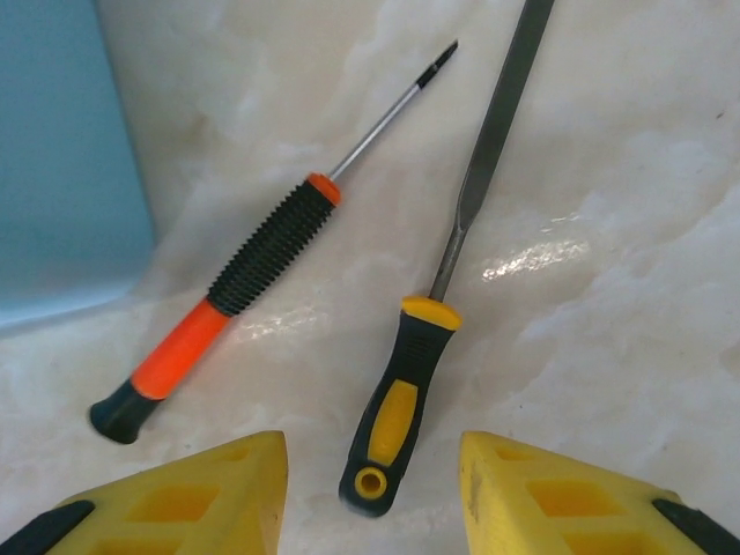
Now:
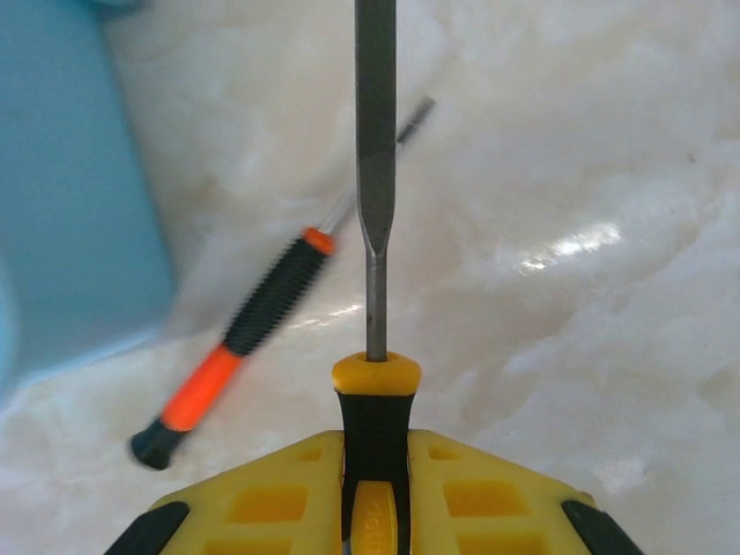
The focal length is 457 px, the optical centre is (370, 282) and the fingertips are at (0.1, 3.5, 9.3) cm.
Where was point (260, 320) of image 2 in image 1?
[255, 274]
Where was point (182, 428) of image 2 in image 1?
[154, 395]
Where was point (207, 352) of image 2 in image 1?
[188, 313]
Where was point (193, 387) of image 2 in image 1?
[171, 349]
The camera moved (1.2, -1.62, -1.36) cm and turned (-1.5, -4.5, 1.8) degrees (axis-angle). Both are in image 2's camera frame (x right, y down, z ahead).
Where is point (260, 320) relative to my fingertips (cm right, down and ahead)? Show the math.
Same point in image 1: (255, 274)
Lens distortion: small
With the camera's turn undone = (255, 274) rotated by (1.5, 4.5, -1.8) degrees = (292, 265)
Parallax in y = 265 - 320 = -55 px
Pixels from centre = 265 - 282 = -17 px
Depth = (focal length * move down - pixels from centre * move ahead) / parallax = (457 * (-1.62) - (-17) * (-1.36)) / (-55) = (-740.34 - 23.12) / (-55) = -763.46 / (-55) = 13.9 cm
Right of the camera = (x - centre x) * depth / focal length = (260 - 370) * 13.9 / 457 = -3.3 cm
Down from the camera = (y - centre y) * depth / focal length = (320 - 282) * 13.9 / 457 = 1.2 cm
Offset = (right, down, depth) - fingertips = (-3.3, 1.2, 13.9) - (0.1, 3.5, 9.3) = (-3.4, -2.3, 4.6) cm
Would the fingertips close on that exact spot? no
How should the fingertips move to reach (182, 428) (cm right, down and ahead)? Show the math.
Same point in image 1: (154, 395)
Lens distortion: small
With the camera's turn undone = (154, 395) rotated by (1.5, 4.5, -1.8) degrees = (201, 385)
Parallax in y = 385 - 428 = -43 px
Pixels from centre = 385 - 282 = 103 px
Depth = (focal length * move down - pixels from centre * move ahead) / parallax = (457 * (-1.62) - 103 * (-1.36)) / (-43) = (-740.34 - (-140.08)) / (-43) = -600.26 / (-43) = 14.0 cm
Right of the camera = (x - centre x) * depth / focal length = (182 - 370) * 14.0 / 457 = -5.8 cm
Down from the camera = (y - centre y) * depth / focal length = (428 - 282) * 14.0 / 457 = 4.5 cm
Offset = (right, down, depth) - fingertips = (-5.8, 4.5, 14.0) - (0.1, 3.5, 9.3) = (-5.9, 1.0, 4.7) cm
Would the fingertips close on that exact spot? no
